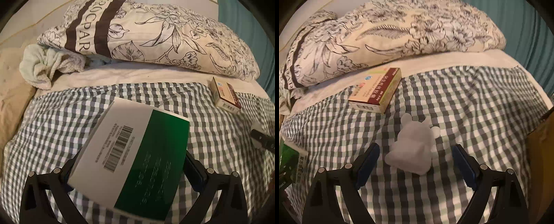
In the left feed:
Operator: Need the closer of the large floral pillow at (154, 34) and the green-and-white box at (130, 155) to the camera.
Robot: the green-and-white box
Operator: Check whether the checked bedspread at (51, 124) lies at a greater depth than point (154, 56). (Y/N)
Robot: N
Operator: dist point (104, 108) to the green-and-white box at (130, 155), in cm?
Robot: 14.6 cm
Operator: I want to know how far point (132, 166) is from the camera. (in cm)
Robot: 6.6 cm
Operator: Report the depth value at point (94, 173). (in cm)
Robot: 6.2 cm
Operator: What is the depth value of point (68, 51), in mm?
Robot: 246 mm
